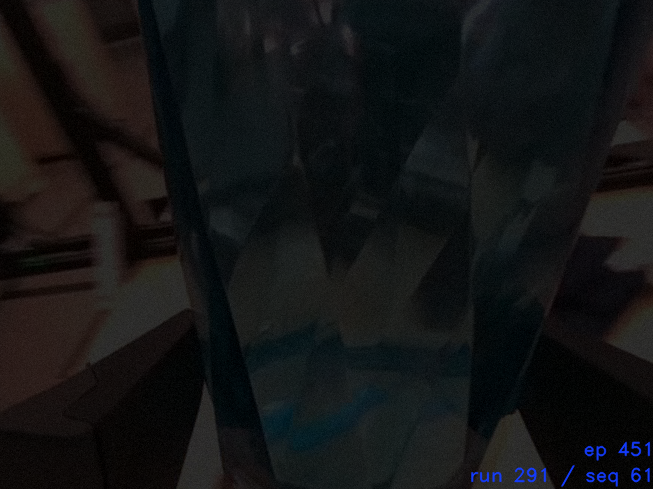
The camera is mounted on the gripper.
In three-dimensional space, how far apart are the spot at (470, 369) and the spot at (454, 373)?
0.003 m
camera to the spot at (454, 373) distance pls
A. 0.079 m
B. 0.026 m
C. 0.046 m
A.
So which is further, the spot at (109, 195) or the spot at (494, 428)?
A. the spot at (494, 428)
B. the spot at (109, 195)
B.
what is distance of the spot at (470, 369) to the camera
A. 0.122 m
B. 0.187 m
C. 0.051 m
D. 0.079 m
D.
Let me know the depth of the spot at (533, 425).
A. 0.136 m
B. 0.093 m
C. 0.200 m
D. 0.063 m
B.
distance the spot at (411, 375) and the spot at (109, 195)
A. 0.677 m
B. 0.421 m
A.
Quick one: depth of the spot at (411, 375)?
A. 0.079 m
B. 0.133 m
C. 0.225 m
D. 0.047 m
A.
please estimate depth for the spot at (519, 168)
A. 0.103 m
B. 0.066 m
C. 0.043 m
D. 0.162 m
B.
